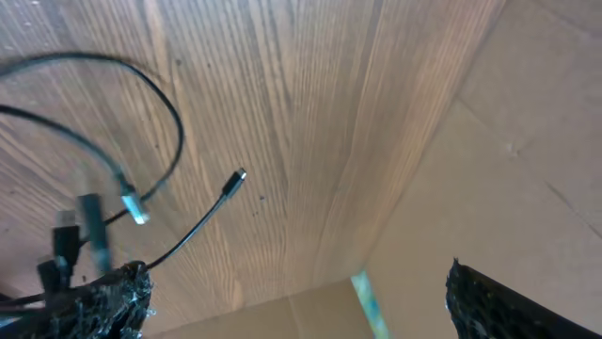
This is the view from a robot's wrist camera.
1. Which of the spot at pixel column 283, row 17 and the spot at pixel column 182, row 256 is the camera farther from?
The spot at pixel column 182, row 256.
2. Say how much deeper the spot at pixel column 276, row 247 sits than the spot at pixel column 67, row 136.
35.6 cm.
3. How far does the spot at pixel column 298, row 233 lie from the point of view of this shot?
65.3 cm.
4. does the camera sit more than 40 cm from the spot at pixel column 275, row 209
Yep.
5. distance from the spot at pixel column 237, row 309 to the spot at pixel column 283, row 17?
87.7 cm.
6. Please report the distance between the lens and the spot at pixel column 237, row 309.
93.2 cm.
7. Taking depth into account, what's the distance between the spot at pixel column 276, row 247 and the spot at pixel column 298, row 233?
6.5 cm.
